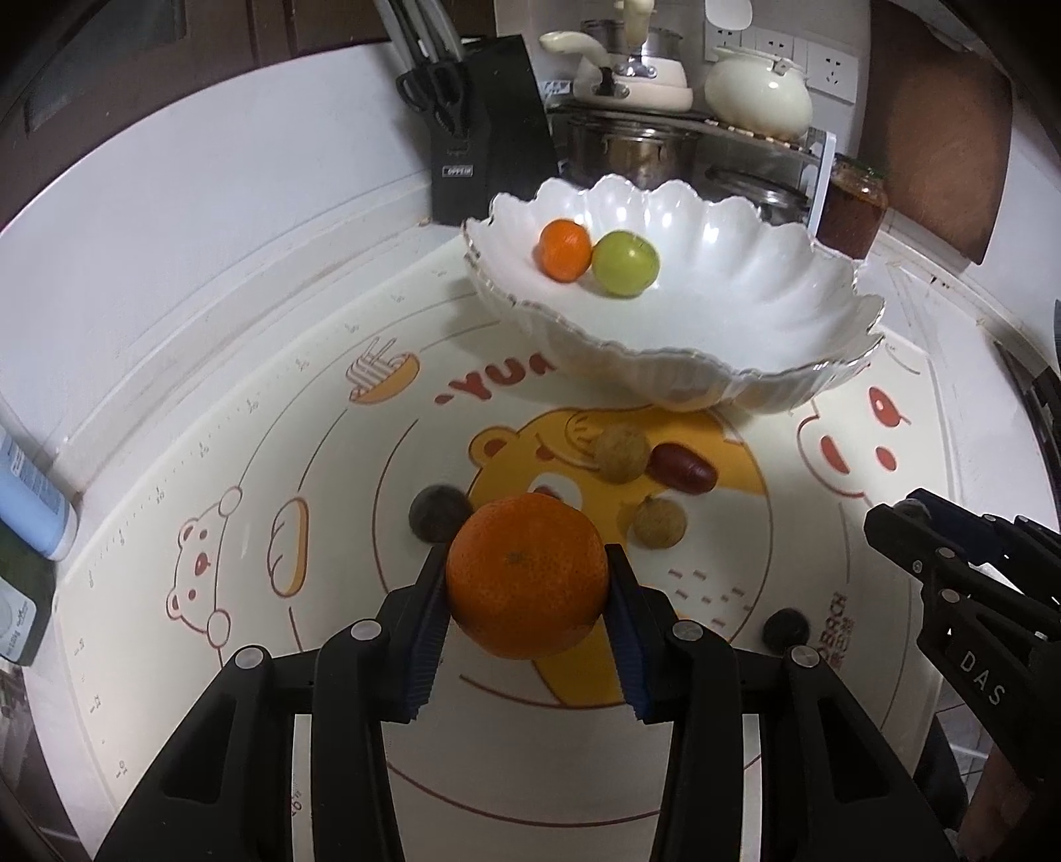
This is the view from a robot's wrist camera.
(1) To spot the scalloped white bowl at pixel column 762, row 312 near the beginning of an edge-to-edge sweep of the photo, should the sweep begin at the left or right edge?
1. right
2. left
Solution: 1
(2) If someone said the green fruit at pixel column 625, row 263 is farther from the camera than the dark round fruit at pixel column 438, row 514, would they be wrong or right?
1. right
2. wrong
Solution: 1
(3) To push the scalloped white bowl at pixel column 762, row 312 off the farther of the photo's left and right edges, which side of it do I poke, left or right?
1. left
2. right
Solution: 2
